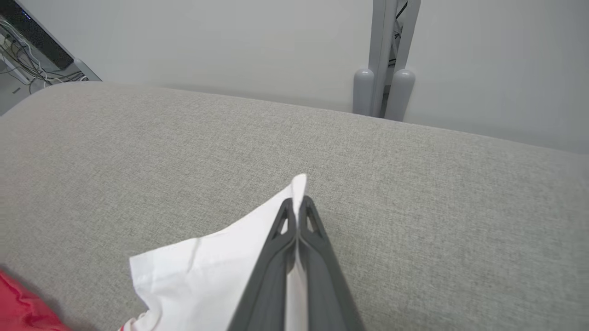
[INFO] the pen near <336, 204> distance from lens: Not in view
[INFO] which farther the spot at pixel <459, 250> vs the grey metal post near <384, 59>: The grey metal post near <384, 59>
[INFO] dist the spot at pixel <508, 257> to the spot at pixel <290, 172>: 0.154m
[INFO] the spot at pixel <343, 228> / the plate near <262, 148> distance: No plate in this image
